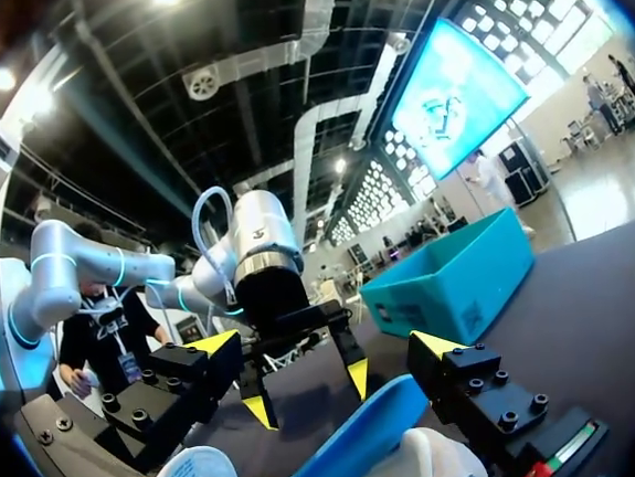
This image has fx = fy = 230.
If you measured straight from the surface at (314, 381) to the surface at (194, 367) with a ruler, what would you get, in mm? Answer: 542 millimetres
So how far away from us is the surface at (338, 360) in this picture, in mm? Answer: 567 millimetres
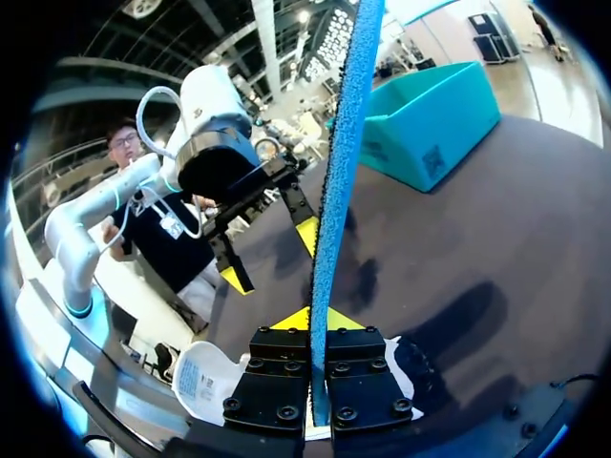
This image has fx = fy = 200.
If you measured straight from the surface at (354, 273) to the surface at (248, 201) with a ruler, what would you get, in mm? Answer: 179 millimetres
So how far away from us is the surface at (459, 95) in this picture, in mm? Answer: 213 millimetres
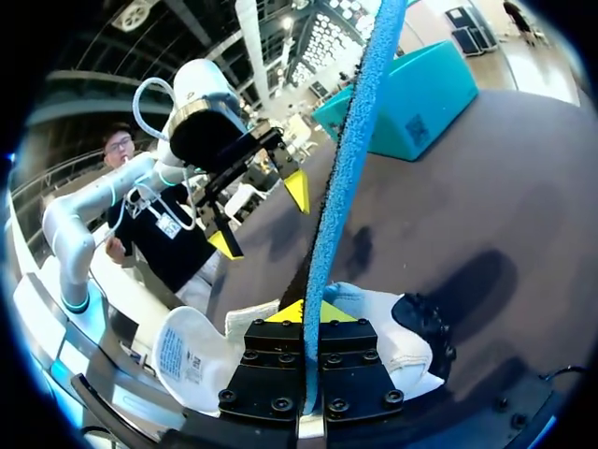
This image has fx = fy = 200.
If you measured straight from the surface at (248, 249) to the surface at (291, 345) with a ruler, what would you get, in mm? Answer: 540 millimetres
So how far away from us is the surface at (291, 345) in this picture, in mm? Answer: 72 millimetres
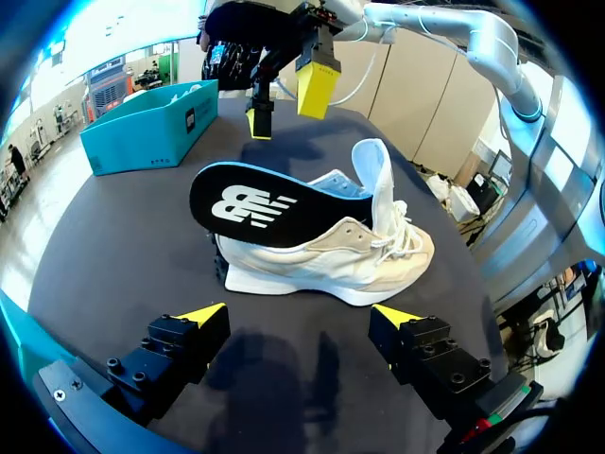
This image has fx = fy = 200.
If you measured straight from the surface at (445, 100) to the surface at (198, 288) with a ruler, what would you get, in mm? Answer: 2777 millimetres
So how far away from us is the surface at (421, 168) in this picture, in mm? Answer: 2321 millimetres
